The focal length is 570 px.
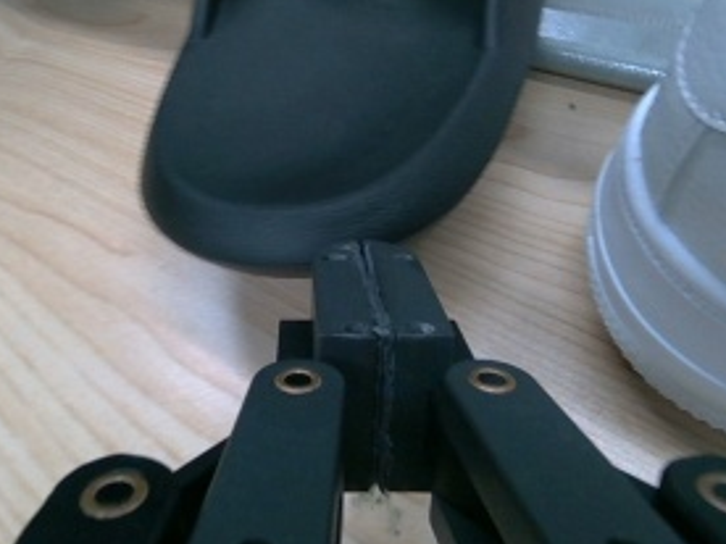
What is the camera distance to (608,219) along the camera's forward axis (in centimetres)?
12.5

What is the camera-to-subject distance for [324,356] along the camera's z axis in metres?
0.077

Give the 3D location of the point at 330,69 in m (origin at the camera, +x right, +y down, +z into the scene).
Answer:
(-0.008, -0.050, 0.140)

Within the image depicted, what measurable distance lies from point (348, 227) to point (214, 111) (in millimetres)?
59

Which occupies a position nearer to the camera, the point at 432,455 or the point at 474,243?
the point at 432,455

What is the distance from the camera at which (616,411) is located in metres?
0.132

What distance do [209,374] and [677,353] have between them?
0.107 m

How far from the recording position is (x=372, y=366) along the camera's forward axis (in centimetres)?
7.8

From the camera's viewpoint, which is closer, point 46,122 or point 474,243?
point 474,243

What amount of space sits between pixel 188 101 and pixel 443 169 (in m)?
0.069

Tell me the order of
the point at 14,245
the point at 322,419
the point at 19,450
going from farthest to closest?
the point at 14,245 > the point at 19,450 > the point at 322,419

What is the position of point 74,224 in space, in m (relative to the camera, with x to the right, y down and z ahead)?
(-0.097, -0.016, 0.184)

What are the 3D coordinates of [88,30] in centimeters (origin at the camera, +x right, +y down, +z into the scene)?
(-12.5, -11.0, 24.6)

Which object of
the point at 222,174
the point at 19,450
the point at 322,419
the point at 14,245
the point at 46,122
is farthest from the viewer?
the point at 46,122

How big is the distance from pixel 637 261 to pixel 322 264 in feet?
0.206

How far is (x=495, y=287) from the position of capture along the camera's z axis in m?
0.152

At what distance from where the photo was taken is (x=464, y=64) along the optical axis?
5.29 inches

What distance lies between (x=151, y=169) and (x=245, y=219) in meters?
0.031

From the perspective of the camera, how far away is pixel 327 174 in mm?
115

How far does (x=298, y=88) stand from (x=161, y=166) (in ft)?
0.126

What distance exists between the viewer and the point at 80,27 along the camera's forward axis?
24.8 cm

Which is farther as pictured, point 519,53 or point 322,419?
point 519,53

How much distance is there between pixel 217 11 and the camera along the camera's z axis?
15.7cm
